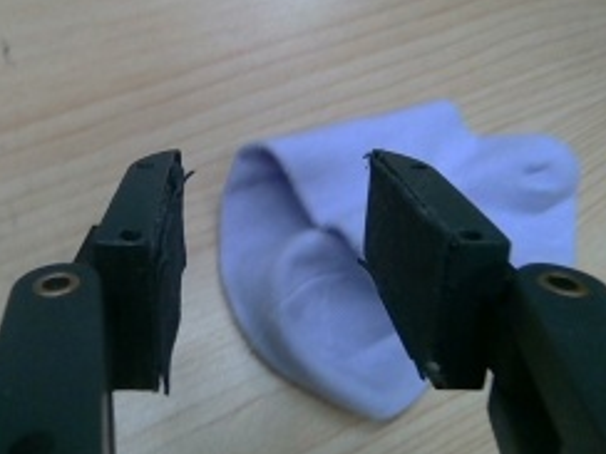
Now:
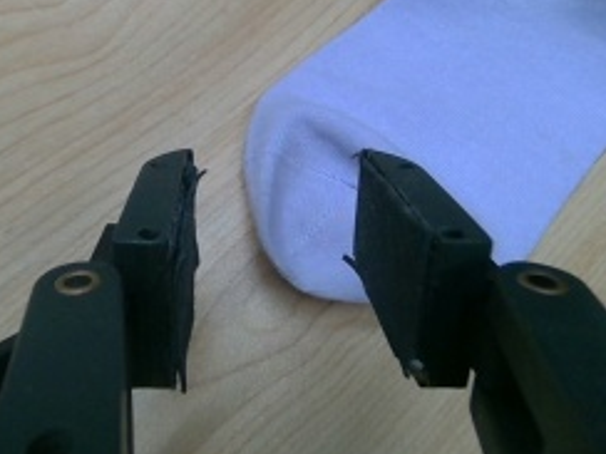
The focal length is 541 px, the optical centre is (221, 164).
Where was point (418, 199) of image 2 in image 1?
on the gripper
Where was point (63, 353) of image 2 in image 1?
on the gripper
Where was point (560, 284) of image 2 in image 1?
on the gripper
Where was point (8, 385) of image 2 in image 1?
on the gripper
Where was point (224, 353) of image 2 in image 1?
out of view
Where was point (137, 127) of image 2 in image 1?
out of view
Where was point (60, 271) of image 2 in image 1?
on the gripper
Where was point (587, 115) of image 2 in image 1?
out of view
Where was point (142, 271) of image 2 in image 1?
on the gripper
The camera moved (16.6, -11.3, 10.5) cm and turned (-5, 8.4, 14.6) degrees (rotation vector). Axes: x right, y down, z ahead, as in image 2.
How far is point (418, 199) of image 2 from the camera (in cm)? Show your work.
Same point in image 1: it moves with the camera, so can't triangulate
Depth ≈ 8.2 cm
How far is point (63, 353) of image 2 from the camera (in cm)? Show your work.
Same point in image 1: it moves with the camera, so can't triangulate
Depth ≈ 5.9 cm
